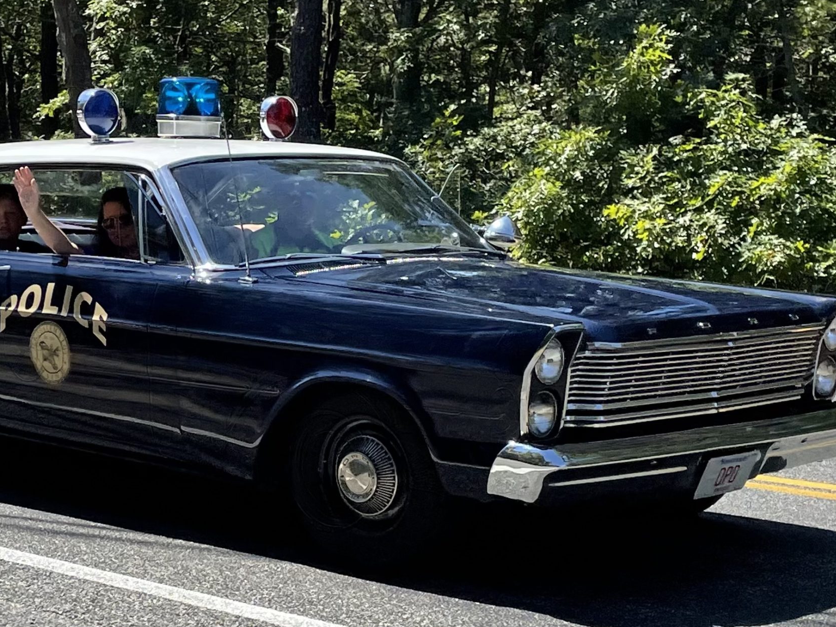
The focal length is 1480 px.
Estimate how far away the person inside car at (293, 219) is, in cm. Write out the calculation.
Edges: (252, 237), (328, 237)
Actual size ≈ 30.2 cm
Size in the image = 328 - 252 = 76 px
Distance = focal length × actual size / size in the image = 1480 × 30.2 / 76 = 588.1 cm
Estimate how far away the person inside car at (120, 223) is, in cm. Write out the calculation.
Edges: (120, 186), (118, 258)
Actual size ≈ 30.1 cm
Size in the image = √((120 - 118)² + (258 - 186)²) = 72 px
Distance = focal length × actual size / size in the image = 1480 × 30.1 / 72 = 618.7 cm
